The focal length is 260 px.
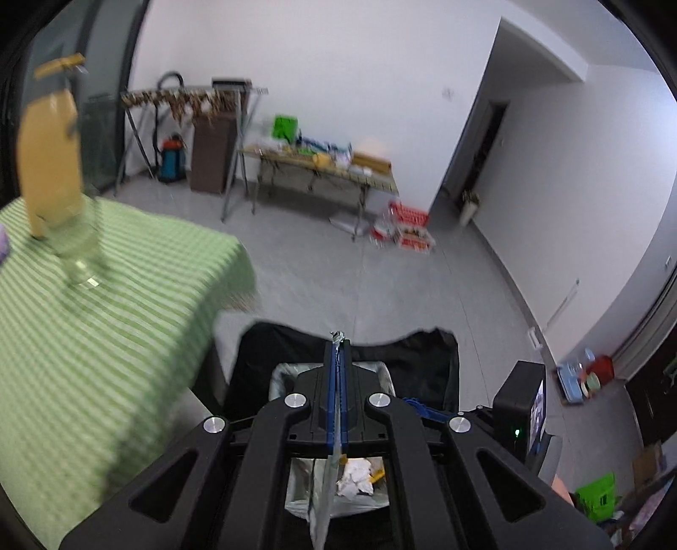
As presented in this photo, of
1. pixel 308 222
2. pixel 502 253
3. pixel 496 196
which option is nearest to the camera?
pixel 308 222

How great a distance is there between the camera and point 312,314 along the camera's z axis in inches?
50.95

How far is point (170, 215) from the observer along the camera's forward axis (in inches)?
64.43

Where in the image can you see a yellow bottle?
(51, 161)

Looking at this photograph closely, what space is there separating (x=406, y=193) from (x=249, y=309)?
203.3cm

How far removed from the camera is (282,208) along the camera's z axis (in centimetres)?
205.1

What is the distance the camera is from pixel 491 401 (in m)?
1.102

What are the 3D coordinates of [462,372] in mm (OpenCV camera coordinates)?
(681, 470, 1225)

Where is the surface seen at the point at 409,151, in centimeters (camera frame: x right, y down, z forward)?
(60.9, -109.7, 188.7)

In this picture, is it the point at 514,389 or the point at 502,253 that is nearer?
the point at 514,389

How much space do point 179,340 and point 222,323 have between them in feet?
3.138

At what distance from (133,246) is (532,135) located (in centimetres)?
340.6

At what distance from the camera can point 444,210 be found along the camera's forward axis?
3.314 metres

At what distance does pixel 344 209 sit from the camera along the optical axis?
2266mm

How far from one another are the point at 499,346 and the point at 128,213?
1907mm

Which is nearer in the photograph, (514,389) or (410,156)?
(514,389)

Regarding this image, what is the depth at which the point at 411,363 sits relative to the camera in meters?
0.518

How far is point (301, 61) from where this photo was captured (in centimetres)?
148.9
